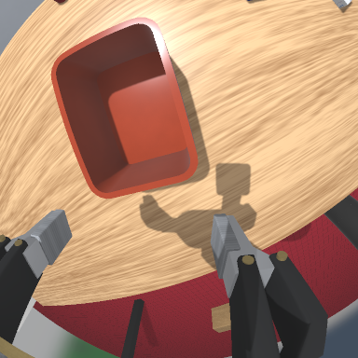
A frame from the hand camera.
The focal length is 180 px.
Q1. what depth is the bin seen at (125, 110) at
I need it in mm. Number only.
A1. 193

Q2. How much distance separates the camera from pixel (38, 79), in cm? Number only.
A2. 17.7

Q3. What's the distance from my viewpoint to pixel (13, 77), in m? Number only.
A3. 0.172

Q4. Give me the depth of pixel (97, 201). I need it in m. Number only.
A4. 0.243

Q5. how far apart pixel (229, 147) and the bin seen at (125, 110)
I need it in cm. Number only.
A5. 12.7

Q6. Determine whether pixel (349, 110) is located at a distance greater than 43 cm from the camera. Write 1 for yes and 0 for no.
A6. 0

